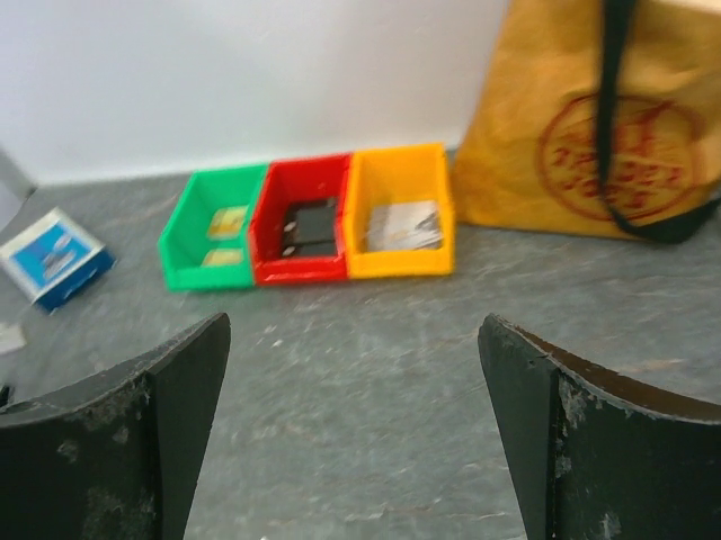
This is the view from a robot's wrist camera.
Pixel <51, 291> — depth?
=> 61.3 cm.
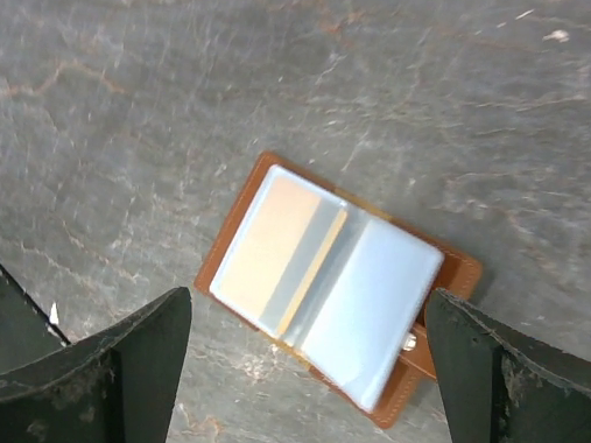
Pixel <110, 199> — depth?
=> 35.7 cm.
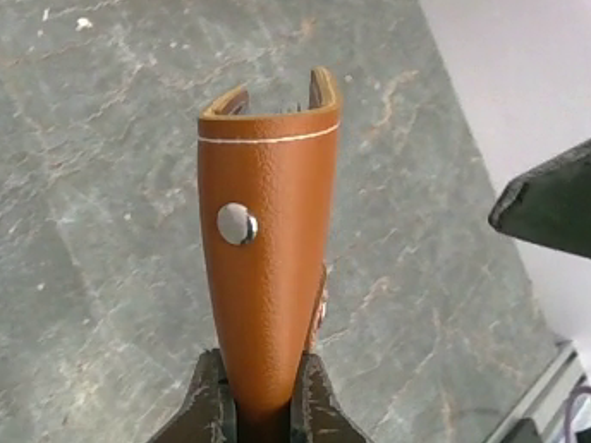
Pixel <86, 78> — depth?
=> 35.5 cm.
